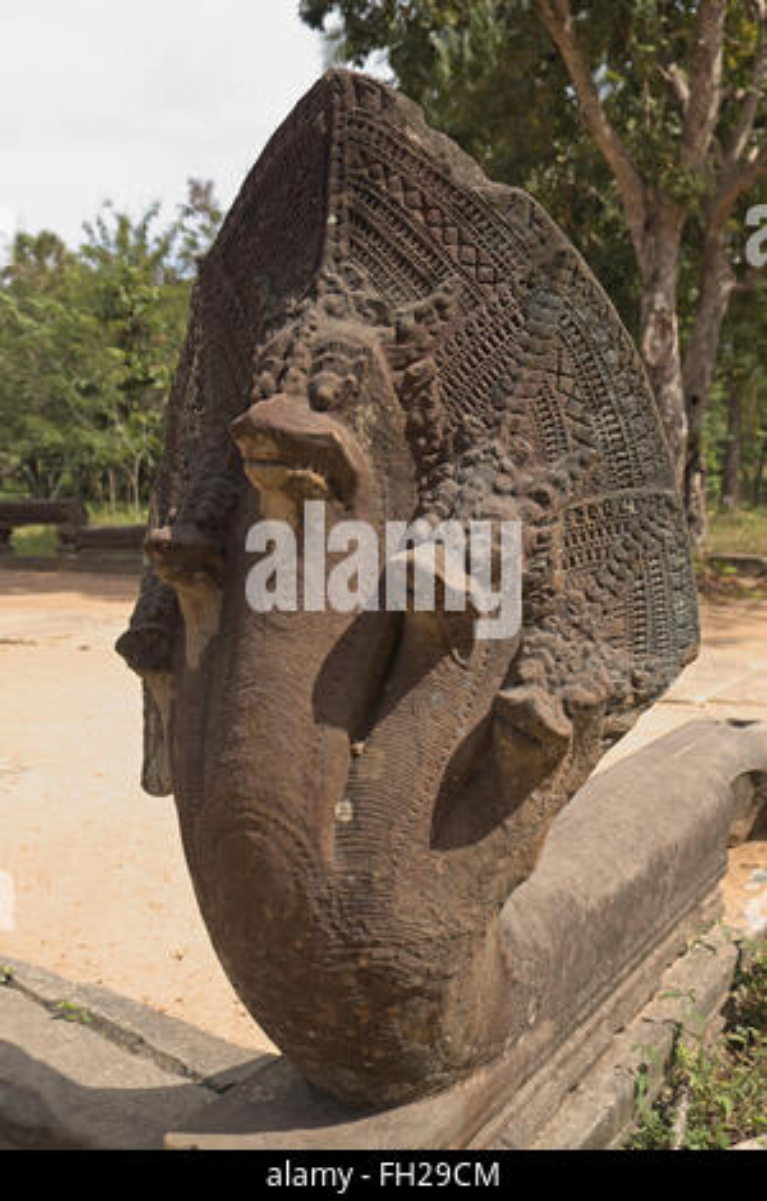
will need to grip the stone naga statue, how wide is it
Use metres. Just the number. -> 0.77
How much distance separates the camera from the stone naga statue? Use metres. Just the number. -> 2.09
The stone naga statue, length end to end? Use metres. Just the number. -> 1.40
